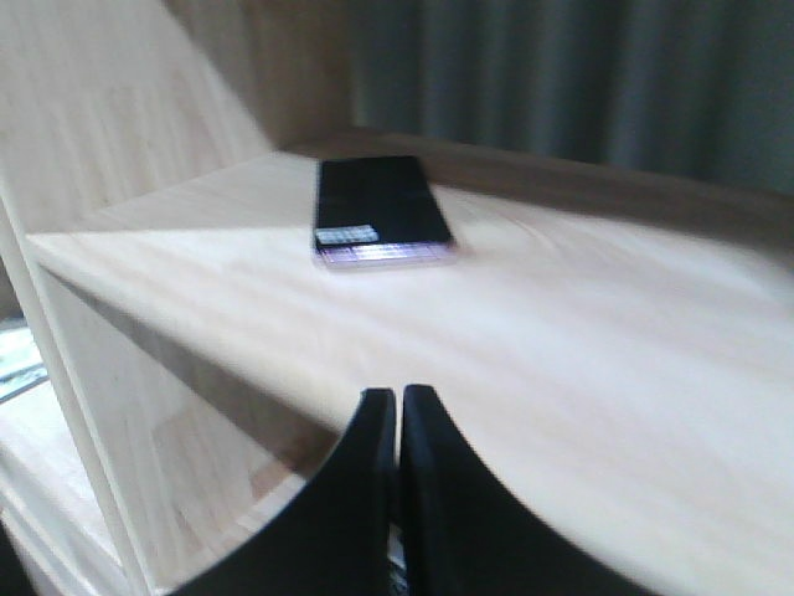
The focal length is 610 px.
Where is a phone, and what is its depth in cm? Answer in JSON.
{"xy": [395, 199], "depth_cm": 37.5}
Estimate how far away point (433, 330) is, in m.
0.265
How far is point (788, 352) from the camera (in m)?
0.240
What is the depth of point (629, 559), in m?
0.168
